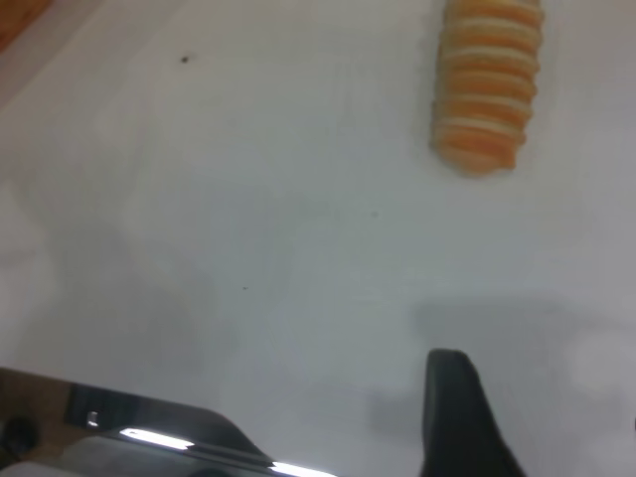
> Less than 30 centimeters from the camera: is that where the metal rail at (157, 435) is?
No
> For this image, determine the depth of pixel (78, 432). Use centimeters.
42.3 centimeters
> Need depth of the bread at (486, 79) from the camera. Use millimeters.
373 millimeters
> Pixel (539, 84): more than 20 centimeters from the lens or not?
Yes
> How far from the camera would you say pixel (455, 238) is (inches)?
16.0 inches
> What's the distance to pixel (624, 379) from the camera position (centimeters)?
38.4 centimeters
